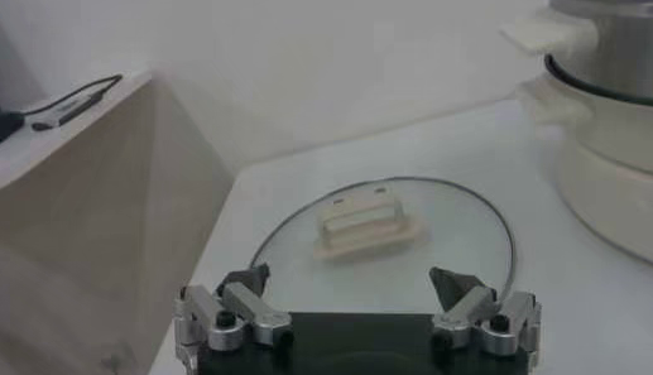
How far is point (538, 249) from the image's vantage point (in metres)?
0.382

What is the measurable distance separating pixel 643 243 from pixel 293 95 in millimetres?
496

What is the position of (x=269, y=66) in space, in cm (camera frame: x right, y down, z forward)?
(-8.8, -18.9, 64.1)

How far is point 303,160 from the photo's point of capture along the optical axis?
67.4 cm

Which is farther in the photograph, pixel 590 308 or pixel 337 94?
pixel 337 94

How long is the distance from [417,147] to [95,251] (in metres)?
0.685

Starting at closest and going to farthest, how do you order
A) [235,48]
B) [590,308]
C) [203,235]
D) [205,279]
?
1. [590,308]
2. [205,279]
3. [235,48]
4. [203,235]

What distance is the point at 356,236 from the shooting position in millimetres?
414

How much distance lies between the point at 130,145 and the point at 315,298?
0.490m

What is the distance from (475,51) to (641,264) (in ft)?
1.260

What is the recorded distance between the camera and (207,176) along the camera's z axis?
75.4 cm

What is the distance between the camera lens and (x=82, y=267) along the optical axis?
886 millimetres

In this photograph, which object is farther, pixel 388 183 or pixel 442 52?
pixel 442 52

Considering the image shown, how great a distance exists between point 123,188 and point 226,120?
0.254 metres

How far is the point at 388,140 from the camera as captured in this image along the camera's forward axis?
0.645 metres

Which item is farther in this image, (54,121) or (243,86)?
(243,86)

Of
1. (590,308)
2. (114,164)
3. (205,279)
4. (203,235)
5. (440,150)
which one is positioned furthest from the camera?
(203,235)

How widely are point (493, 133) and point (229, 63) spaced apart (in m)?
0.407

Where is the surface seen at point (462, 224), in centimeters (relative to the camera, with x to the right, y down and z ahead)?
(14.5, 3.8, 43.8)

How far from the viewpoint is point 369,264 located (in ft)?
1.413

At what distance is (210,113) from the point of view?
0.689m

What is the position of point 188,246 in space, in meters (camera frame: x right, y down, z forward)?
(-0.275, 0.118, 0.843)

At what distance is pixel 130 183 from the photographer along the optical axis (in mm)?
770
